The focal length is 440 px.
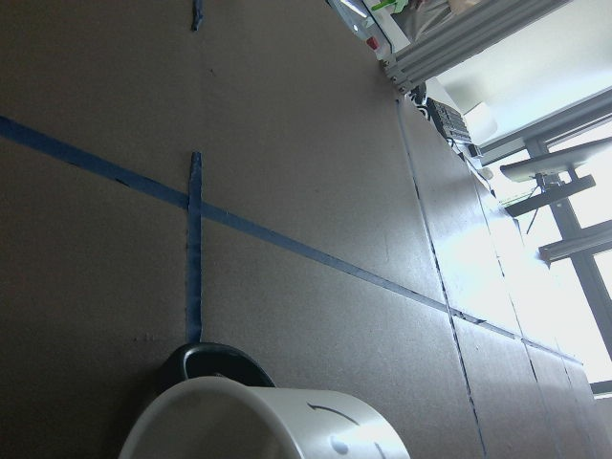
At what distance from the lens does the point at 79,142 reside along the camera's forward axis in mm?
212

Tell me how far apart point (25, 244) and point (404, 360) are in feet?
1.050

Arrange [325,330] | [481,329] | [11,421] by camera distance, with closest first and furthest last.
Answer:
[11,421], [325,330], [481,329]

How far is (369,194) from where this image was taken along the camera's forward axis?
18.81 inches

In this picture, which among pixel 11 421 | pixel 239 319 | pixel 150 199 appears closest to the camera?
pixel 11 421

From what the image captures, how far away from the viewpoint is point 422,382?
41.5 cm

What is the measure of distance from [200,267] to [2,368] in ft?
0.346

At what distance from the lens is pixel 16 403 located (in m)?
0.153

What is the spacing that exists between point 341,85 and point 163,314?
401mm

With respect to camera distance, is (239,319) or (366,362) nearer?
(239,319)

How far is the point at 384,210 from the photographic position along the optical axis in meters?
0.496

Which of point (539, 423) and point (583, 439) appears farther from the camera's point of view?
point (583, 439)

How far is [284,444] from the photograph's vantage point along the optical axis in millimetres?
132

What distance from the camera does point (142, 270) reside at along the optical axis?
213 mm

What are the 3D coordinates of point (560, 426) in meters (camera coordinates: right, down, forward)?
(0.474, 0.363, 0.824)

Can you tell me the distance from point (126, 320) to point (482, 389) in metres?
0.479

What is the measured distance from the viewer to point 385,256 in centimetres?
45.3

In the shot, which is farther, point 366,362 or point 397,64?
point 397,64

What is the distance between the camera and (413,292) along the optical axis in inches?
18.81

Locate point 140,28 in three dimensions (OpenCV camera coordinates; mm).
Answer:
(-104, -128, 278)

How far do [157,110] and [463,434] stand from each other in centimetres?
41.4

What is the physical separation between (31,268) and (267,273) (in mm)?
142

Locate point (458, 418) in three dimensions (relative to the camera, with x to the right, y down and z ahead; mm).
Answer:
(155, 190, 452)
